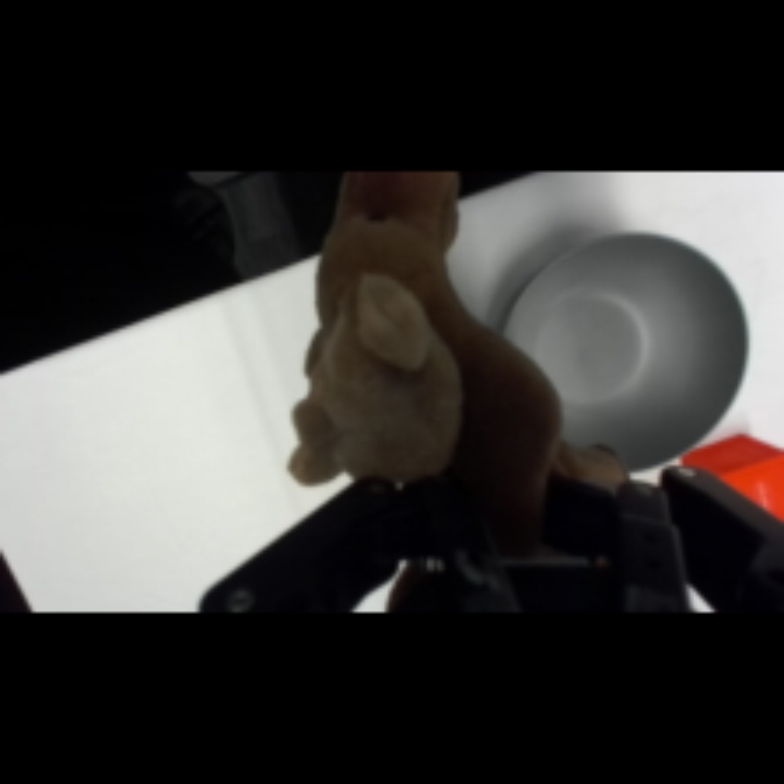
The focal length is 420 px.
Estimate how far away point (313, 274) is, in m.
0.367
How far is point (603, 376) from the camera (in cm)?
36.2
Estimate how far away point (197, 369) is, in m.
0.391
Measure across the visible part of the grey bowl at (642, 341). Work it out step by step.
Physical span ≈ 16.6 cm
Edges: (585, 249), (696, 444)
Span in the image = √((696 - 585)² + (444 - 249)²) = 224 px
